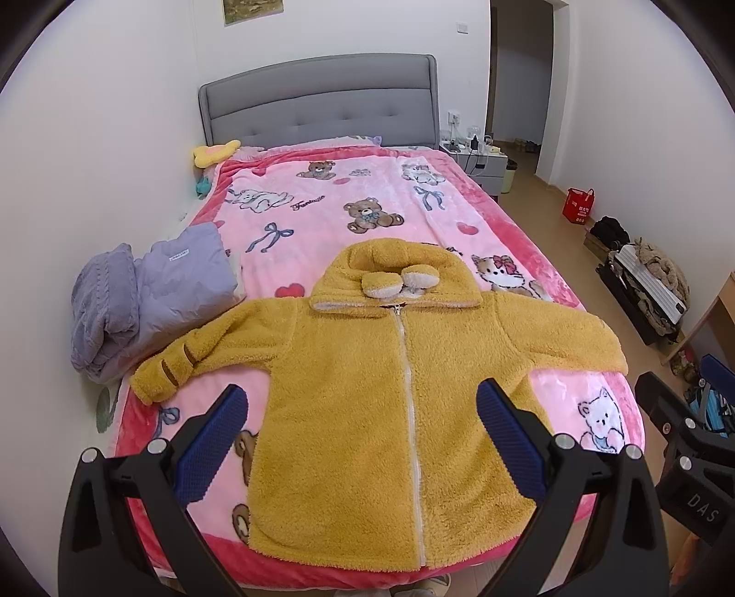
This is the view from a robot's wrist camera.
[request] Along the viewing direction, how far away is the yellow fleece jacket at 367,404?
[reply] Somewhere near 0.464 m.
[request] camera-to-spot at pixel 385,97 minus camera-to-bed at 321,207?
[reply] About 0.419 m further away.
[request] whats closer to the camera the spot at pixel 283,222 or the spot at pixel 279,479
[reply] The spot at pixel 279,479 is closest.
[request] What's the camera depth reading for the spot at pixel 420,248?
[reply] Maybe 0.628 m.
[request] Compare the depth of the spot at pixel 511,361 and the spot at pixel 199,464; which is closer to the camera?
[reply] The nearer one is the spot at pixel 199,464.
